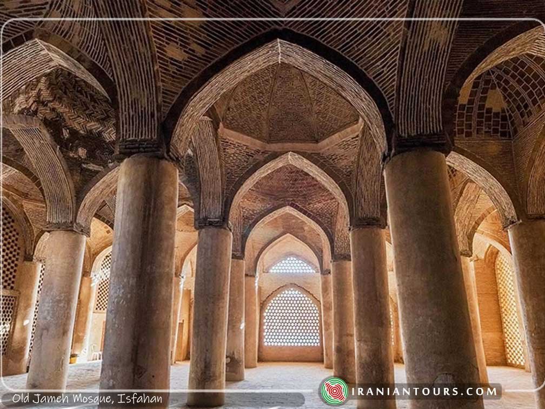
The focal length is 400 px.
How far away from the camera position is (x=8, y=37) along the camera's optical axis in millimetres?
5676

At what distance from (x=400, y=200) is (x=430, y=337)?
1657 mm

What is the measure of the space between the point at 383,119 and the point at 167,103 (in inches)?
121

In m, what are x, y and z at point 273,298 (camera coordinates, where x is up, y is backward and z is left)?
(-4.70, -20.16, -0.07)

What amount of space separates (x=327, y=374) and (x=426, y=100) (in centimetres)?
1016

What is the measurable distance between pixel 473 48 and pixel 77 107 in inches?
291

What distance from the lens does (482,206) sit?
35.5ft

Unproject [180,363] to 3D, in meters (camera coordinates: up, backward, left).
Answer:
(-6.66, -16.96, 3.83)

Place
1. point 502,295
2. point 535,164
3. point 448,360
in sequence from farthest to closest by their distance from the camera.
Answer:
1. point 502,295
2. point 535,164
3. point 448,360

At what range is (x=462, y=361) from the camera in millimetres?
4251

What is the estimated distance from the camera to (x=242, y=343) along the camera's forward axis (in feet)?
37.5

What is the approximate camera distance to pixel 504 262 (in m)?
16.0

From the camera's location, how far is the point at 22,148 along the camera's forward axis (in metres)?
9.27

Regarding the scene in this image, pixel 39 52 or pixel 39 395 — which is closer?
pixel 39 52

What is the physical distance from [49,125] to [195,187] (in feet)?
10.5

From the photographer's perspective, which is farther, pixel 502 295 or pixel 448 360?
pixel 502 295

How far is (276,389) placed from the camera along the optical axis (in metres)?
9.39

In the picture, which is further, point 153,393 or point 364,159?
point 364,159

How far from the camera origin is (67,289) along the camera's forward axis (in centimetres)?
831

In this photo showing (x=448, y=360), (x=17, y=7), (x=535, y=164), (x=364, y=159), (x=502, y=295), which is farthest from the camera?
(x=502, y=295)

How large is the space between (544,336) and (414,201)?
4.10 m

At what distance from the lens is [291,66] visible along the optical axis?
9091 millimetres

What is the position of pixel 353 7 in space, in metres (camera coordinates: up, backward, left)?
(2.77, -5.71, -1.14)
